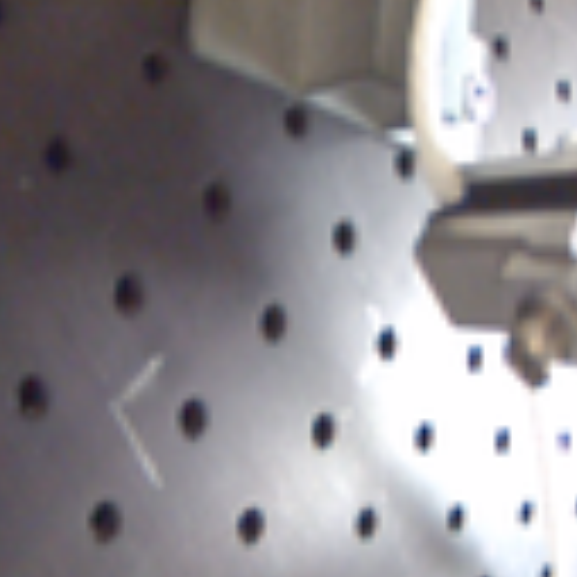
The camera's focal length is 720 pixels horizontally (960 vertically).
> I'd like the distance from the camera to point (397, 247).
17.8 cm
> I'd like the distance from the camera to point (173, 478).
14.4 cm
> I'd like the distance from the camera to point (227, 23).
14.4 cm
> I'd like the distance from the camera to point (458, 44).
14.8 cm
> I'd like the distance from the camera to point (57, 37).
12.6 cm
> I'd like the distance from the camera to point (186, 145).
14.3 cm
